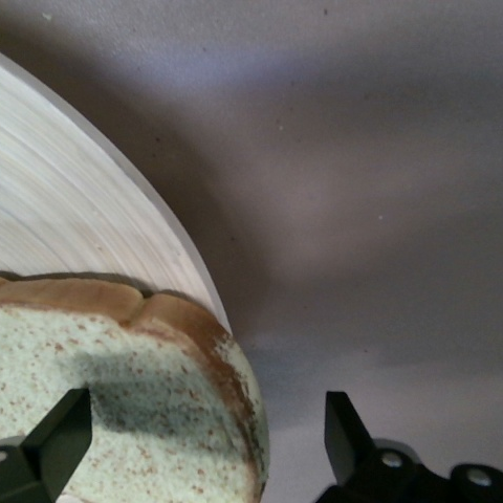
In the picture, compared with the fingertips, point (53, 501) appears lower.
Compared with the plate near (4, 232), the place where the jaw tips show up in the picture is lower.
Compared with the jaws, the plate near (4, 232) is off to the left.
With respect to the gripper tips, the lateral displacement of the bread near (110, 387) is 4 centimetres left.
